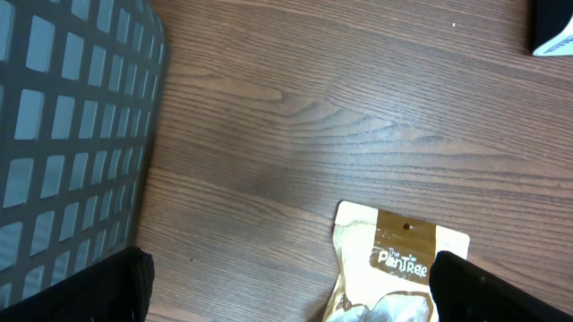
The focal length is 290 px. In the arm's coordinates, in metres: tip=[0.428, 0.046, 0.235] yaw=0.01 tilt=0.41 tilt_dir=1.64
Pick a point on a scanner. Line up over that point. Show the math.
Scanner: pixel (554, 36)
Spot straight below the gripper: (293, 180)
Gap right in the image ≈ 0.249 m
Gap up in the image ≈ 0.147 m
Image right, in the arm's axes = (cos(yaw), sin(yaw)) = (cos(0.01), sin(0.01)) = (1.000, 0.010)
Image up, in the arm's axes = (-sin(yaw), cos(yaw)) = (-0.010, 1.000)
Move = gap right · image right + gap up · image up = 0.249 · (1.000, 0.010) + 0.147 · (-0.010, 1.000) = (0.248, 0.149) m
Target = tip + move = (0.428, 0.046) + (0.248, 0.149) = (0.676, 0.195) m
Distance to move = √(0.248² + 0.149²) = 0.289 m
Lined up before the move (within 0.02 m)? 0.289 ≥ 0.02, so no
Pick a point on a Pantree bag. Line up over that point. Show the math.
Pantree bag: pixel (404, 255)
Spot straight below the gripper: (293, 180)
Gap right in the image ≈ 0.118 m
Gap up in the image ≈ -0.075 m
Image right, in the arm's axes = (cos(yaw), sin(yaw)) = (cos(0.01), sin(0.01)) = (1.000, 0.010)
Image up, in the arm's axes = (-sin(yaw), cos(yaw)) = (-0.010, 1.000)
Move = gap right · image right + gap up · image up = 0.118 · (1.000, 0.010) + (-0.075) · (-0.010, 1.000) = (0.119, -0.074) m
Target = tip + move = (0.428, 0.046) + (0.119, -0.074) = (0.547, -0.028) m
Distance to move = √(0.119² + (-0.074)²) = 0.140 m
Lined up before the move (within 0.02 m)? 0.140 ≥ 0.02, so no
